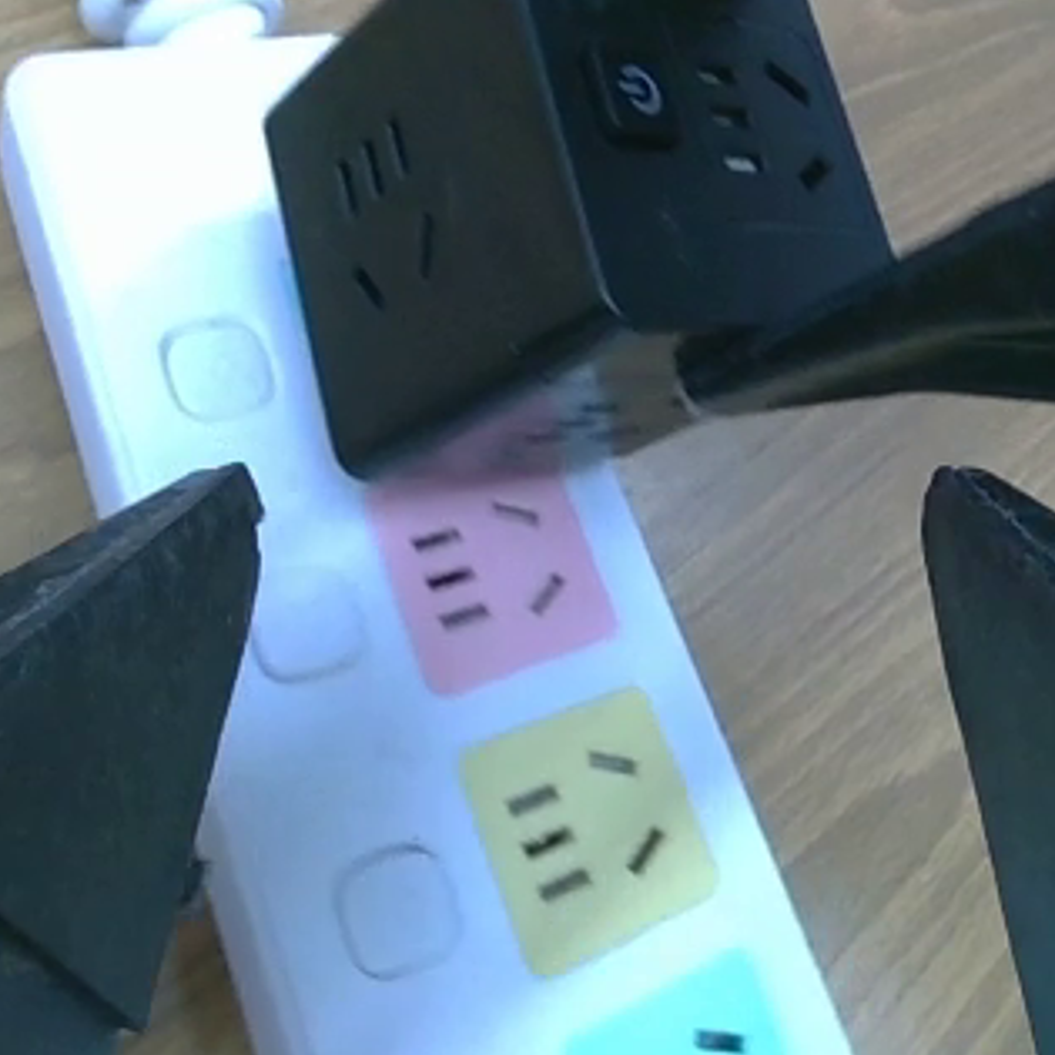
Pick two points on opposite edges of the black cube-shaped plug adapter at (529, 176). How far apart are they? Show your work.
True size ~ 7.7 cm
Endpoints: (290, 233), (837, 103)
Size in pixels = sqrt((837 - 290)**2 + (233 - 103)**2) = 562 px
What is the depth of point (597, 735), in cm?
19.3
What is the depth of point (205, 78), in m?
0.217
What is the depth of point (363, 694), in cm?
18.2
